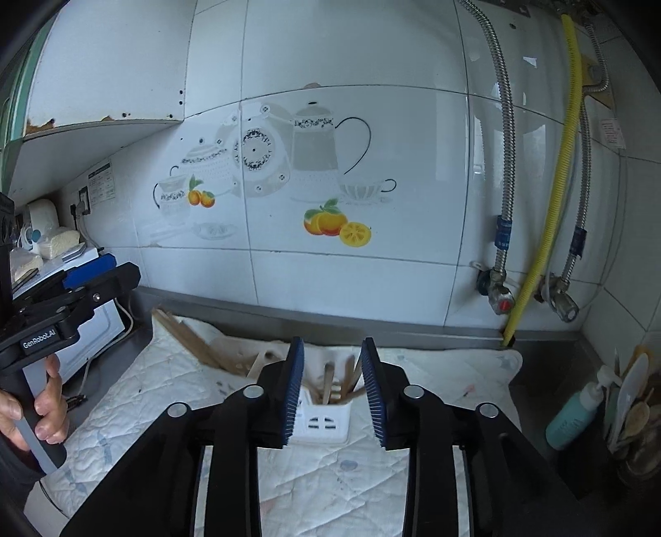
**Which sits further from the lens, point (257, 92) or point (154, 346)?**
Point (154, 346)

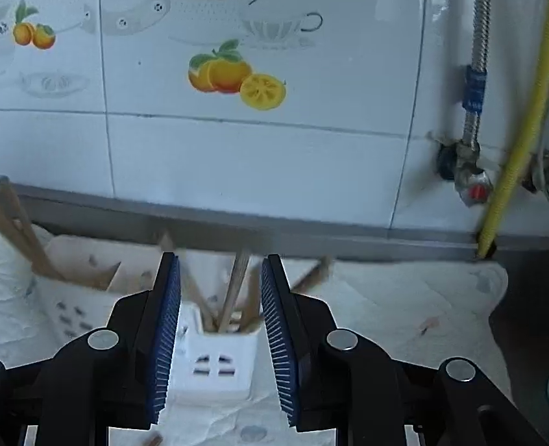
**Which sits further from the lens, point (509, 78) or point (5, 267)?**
Point (5, 267)

